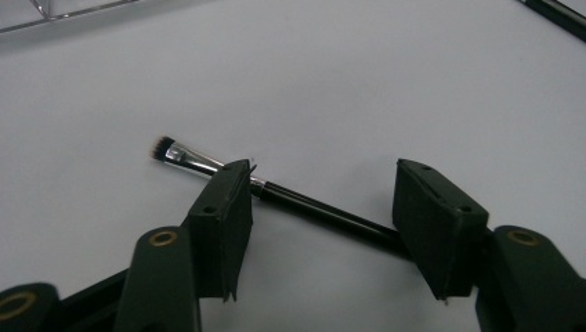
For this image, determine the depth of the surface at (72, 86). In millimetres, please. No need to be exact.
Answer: 138
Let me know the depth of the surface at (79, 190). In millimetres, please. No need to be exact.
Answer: 114
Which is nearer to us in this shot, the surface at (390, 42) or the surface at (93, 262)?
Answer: surface at (93, 262)
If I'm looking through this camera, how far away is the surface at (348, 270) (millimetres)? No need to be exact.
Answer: 100
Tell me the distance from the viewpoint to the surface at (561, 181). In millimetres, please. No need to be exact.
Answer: 115
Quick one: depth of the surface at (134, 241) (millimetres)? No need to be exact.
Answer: 105
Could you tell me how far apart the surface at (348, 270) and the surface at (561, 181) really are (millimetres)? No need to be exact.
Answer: 91
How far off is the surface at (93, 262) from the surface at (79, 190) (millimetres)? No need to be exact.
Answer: 30
